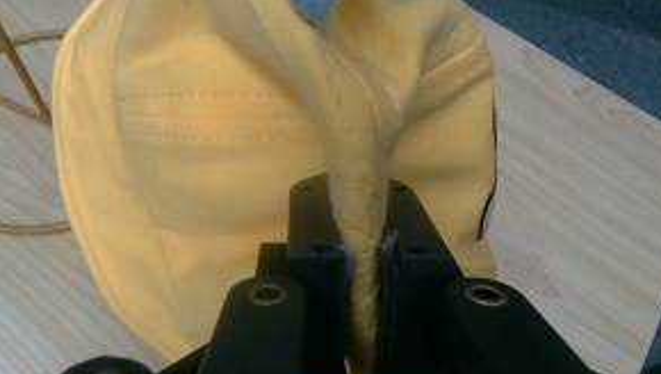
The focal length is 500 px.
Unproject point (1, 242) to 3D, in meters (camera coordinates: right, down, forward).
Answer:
(-0.195, 0.033, 0.280)

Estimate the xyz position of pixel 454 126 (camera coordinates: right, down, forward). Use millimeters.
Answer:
(36, -17, 146)

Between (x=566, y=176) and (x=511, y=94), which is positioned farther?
(x=511, y=94)

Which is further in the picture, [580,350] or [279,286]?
[580,350]

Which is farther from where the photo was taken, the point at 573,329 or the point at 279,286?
the point at 573,329

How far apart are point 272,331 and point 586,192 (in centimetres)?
35.4

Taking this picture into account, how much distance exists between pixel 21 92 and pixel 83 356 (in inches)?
7.38

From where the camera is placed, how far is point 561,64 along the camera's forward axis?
1.365 feet

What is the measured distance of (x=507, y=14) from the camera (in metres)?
1.304

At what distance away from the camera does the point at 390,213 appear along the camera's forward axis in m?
0.094

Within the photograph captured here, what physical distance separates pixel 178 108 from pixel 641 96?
4.500 feet

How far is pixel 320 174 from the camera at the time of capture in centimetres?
12.6

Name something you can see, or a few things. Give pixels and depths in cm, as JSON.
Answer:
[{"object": "yellow cloth", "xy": [201, 115], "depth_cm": 13.0}]

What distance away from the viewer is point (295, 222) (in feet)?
0.294

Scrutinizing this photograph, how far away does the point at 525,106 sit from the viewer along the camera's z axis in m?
0.391

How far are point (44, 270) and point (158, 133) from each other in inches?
7.63

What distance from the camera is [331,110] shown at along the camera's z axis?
3.46 inches

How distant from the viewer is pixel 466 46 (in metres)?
0.143
